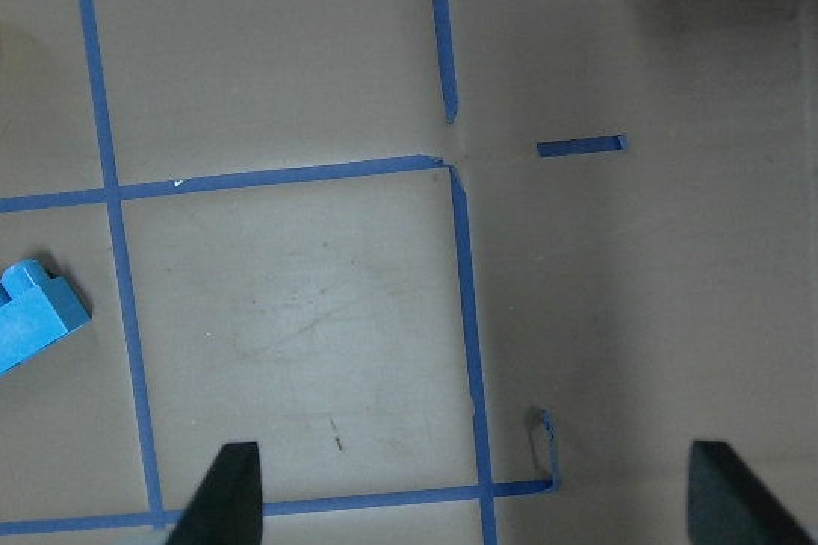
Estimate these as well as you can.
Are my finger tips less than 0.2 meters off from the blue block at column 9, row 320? No
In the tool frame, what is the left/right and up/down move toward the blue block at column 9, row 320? Left 0.293 meters; down 0.057 meters
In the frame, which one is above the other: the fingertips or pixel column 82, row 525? The fingertips
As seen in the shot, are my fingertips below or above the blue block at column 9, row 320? Below
